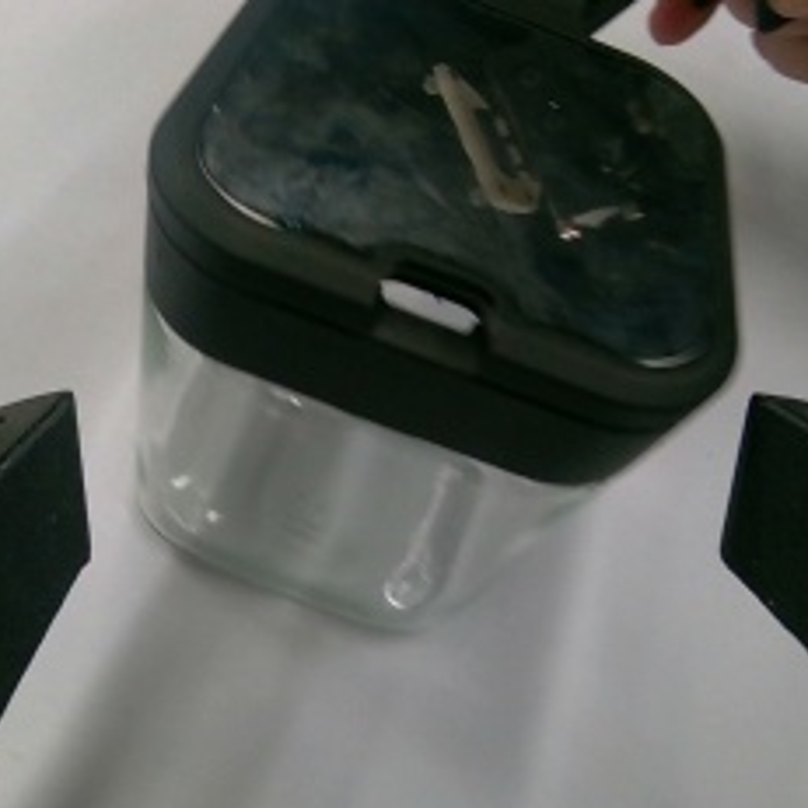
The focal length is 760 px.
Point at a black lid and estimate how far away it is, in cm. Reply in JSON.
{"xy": [424, 145], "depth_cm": 10.0}
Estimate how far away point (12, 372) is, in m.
0.165
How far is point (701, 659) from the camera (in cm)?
16.5
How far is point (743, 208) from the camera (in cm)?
27.1
